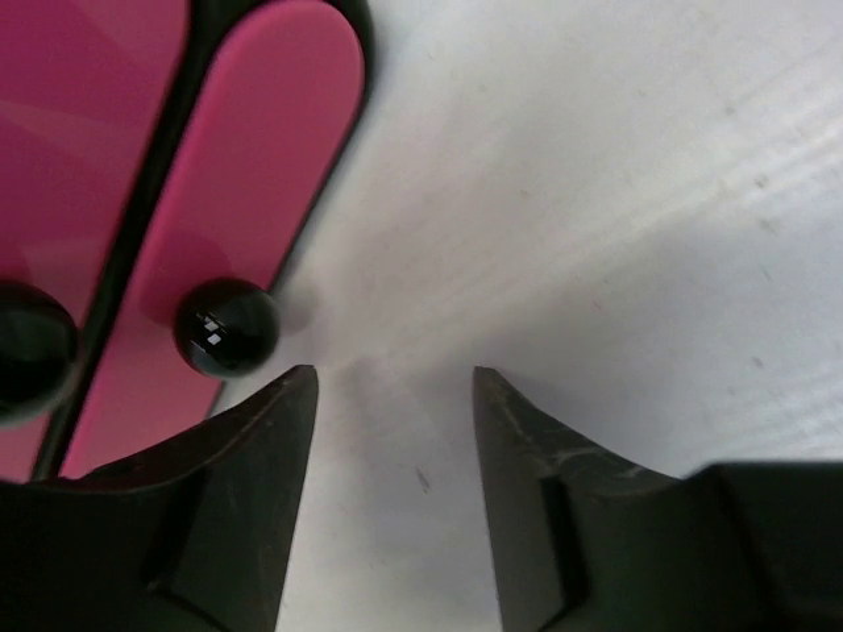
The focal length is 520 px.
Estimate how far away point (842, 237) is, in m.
0.109
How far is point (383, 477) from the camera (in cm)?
17.3
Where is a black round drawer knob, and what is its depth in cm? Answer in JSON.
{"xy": [227, 328], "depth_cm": 14.0}
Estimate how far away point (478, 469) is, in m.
0.155
